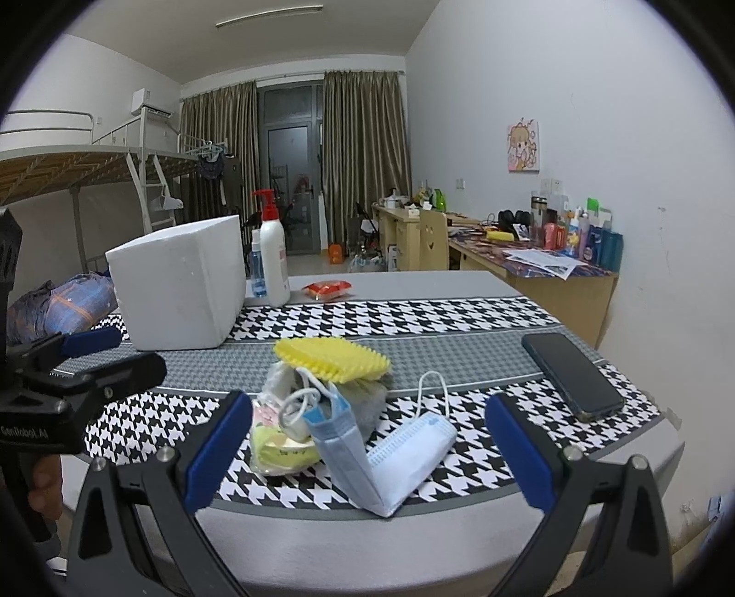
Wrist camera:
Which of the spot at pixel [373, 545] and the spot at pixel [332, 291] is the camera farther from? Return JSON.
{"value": "spot at pixel [332, 291]"}
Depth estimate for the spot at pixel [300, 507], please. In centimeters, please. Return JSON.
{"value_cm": 16}
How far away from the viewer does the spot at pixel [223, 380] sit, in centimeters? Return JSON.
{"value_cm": 28}
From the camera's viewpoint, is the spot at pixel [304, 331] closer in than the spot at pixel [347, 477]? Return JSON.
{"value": false}
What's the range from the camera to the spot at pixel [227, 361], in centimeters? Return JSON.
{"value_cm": 32}
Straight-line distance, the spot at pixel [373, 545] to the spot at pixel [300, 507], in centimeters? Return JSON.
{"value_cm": 6}
